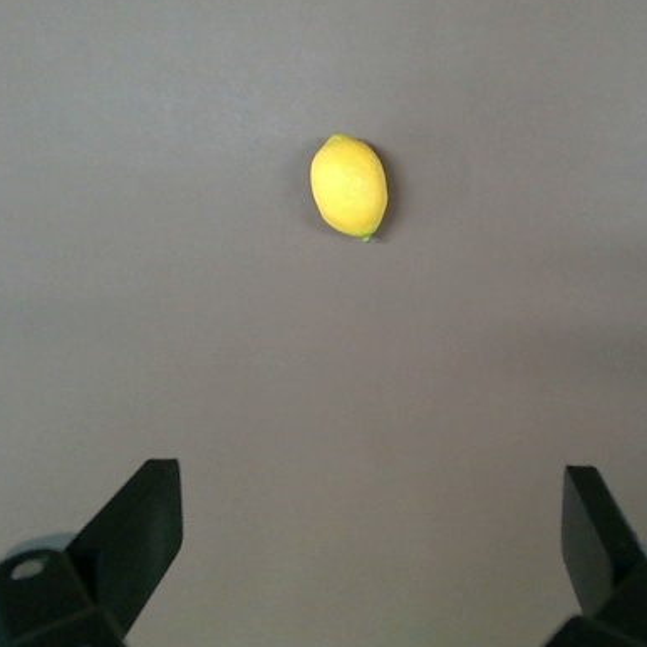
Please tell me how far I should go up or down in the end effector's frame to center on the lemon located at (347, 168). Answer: up 9.8 cm
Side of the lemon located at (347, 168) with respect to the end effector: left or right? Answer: left
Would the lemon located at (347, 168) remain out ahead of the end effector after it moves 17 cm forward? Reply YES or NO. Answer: YES
